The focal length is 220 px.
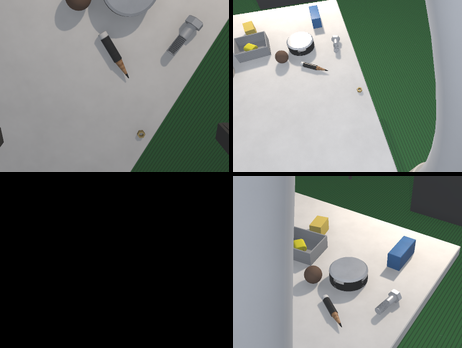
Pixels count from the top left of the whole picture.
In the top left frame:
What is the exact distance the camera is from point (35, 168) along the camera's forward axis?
1.438 ft

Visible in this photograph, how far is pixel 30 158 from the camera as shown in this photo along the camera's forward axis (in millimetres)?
431

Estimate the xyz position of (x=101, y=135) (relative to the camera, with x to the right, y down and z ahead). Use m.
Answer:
(-0.025, 0.094, 0.421)

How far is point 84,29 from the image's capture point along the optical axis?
14.18 inches

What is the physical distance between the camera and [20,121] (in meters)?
0.406

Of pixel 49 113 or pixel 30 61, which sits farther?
pixel 49 113

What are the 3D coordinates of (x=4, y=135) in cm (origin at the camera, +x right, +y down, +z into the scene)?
(-21.1, 9.5, 41.4)

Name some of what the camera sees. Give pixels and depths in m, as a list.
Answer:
- marker (112,51): 0.358 m
- nut (142,135): 0.420 m
- bolt (185,33): 0.349 m

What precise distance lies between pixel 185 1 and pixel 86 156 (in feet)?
1.086

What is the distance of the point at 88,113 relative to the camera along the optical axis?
406 mm

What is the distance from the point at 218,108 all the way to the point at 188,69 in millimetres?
907

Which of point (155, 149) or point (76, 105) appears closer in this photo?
point (76, 105)

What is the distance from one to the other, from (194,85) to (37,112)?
920mm

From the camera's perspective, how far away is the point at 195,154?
126.5 centimetres

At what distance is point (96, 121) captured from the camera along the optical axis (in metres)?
0.412

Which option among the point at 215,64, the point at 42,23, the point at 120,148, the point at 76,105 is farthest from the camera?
the point at 215,64

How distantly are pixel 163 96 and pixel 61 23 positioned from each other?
0.216 meters

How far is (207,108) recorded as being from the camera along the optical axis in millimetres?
1182
